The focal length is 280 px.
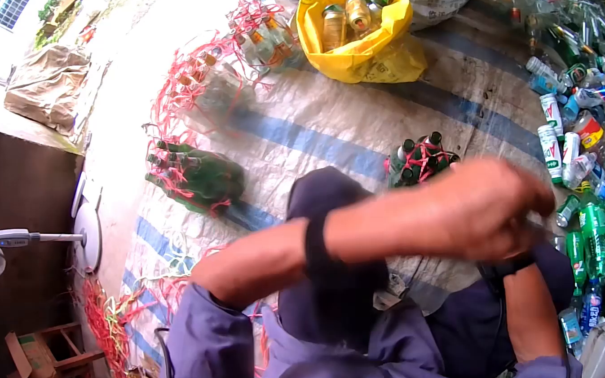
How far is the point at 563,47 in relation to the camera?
0.627 metres

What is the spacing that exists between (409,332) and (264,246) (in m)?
0.322

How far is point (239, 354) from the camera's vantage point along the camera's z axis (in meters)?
0.226

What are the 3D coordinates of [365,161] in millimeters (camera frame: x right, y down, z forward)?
(190, -85, 831)

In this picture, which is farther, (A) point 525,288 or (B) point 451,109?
(B) point 451,109

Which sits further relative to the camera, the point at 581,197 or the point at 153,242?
the point at 153,242

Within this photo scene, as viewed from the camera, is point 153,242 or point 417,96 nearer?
point 417,96

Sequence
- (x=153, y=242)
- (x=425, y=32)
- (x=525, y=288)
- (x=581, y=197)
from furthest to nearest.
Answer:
1. (x=153, y=242)
2. (x=425, y=32)
3. (x=581, y=197)
4. (x=525, y=288)

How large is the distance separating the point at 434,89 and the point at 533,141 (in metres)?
0.399

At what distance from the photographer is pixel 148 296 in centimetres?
104.7

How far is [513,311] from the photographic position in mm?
269

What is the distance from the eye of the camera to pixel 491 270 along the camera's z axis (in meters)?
0.326

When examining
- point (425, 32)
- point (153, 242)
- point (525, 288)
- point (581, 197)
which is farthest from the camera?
point (153, 242)

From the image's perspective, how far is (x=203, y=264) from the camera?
0.277 m

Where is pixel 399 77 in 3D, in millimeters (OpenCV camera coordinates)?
(297, -370, 808)

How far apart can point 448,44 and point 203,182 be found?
987 millimetres

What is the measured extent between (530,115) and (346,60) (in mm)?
667

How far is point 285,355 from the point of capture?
415 mm

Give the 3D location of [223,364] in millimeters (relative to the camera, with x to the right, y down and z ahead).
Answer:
(-76, 147, 200)

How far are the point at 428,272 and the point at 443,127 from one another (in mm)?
461

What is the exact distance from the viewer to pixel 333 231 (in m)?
0.210

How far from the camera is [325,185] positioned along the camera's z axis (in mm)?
355

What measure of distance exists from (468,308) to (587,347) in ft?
1.941
